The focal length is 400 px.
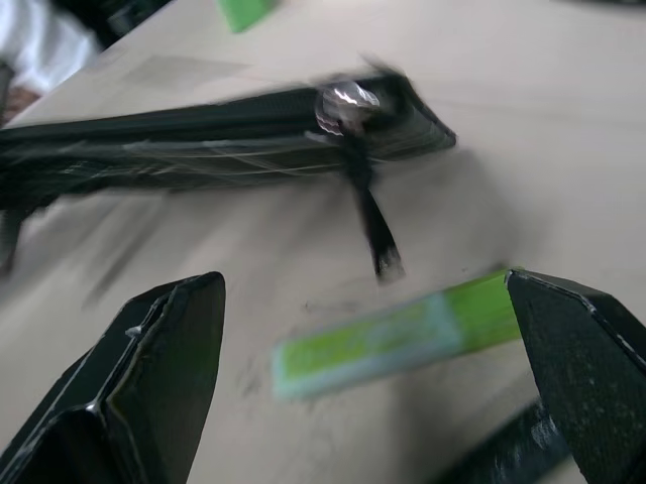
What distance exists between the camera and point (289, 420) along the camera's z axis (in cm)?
15.6

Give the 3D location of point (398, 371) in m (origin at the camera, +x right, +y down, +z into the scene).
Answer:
(0.031, 0.050, 0.153)

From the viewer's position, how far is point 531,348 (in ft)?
0.290

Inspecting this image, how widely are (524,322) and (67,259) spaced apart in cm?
29.9

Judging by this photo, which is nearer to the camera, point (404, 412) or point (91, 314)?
point (404, 412)

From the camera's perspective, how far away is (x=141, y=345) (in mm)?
63

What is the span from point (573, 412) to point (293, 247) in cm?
15.4

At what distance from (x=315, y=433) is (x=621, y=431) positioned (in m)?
0.110

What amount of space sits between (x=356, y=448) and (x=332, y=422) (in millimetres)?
13

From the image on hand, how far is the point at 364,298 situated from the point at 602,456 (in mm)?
113

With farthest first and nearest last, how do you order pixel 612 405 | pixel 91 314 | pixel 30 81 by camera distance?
pixel 30 81 → pixel 91 314 → pixel 612 405

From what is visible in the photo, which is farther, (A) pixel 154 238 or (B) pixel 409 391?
(A) pixel 154 238

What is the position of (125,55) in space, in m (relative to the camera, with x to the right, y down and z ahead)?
(-0.276, -0.269, 0.565)

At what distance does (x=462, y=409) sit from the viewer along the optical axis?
0.137 meters

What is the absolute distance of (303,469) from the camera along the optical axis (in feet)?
0.470

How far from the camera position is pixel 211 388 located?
0.279 ft

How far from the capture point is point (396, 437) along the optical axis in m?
0.139

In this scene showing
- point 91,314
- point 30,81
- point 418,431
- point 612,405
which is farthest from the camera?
point 30,81

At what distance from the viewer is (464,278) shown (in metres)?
0.165

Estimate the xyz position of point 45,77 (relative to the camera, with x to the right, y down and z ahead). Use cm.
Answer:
(-55.3, -33.8, 79.9)

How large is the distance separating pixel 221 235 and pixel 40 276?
0.490 feet

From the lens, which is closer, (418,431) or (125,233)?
(418,431)

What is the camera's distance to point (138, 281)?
0.795ft
